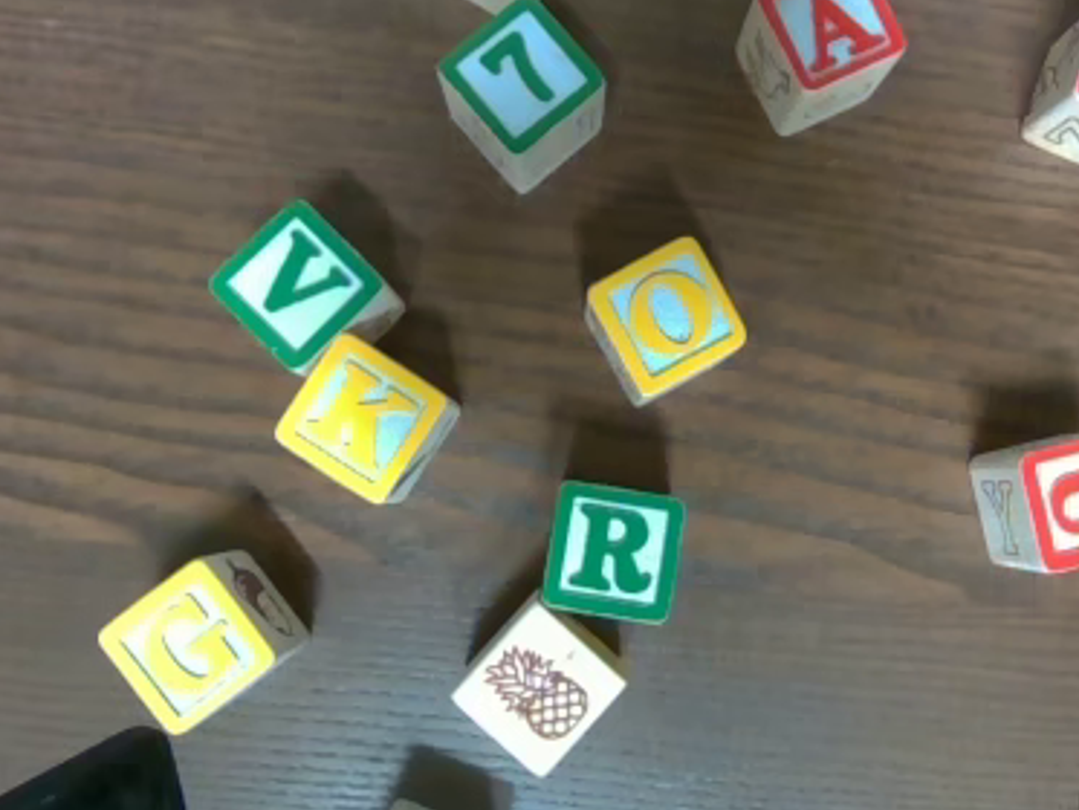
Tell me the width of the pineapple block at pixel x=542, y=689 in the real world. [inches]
1.3in

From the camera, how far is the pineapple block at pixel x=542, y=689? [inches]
8.6in

